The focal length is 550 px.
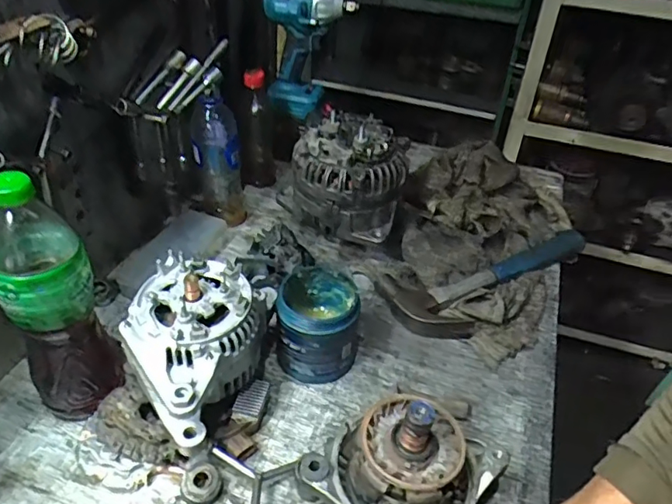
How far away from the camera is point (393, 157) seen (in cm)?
73.0

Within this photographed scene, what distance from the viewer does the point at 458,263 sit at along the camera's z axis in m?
0.767

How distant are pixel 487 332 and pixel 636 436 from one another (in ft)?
1.096

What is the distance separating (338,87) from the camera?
6.286 ft

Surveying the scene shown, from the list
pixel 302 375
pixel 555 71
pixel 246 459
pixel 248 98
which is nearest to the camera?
pixel 246 459

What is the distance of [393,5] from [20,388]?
64.49 inches

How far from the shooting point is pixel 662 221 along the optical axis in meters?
1.571

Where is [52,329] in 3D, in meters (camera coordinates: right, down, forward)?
(-0.253, 0.070, 0.488)

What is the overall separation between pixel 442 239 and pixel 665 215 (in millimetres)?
1094

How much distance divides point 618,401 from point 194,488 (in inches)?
71.83

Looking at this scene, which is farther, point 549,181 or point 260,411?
point 549,181

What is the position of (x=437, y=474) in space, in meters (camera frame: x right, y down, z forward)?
(0.082, 0.181, 0.445)

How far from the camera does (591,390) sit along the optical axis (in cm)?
192.4

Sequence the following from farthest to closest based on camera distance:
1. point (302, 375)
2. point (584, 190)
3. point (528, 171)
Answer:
point (584, 190) → point (528, 171) → point (302, 375)

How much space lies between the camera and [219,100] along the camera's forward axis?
718mm

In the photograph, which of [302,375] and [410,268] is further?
[410,268]

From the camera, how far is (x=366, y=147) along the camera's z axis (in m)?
0.711

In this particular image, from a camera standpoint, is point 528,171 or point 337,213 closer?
point 337,213

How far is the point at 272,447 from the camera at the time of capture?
56.5cm

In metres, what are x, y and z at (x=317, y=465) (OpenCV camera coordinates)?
(-0.016, 0.184, 0.470)

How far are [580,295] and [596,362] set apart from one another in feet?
0.835

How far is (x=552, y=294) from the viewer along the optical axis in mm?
777

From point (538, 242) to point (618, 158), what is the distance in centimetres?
80.1
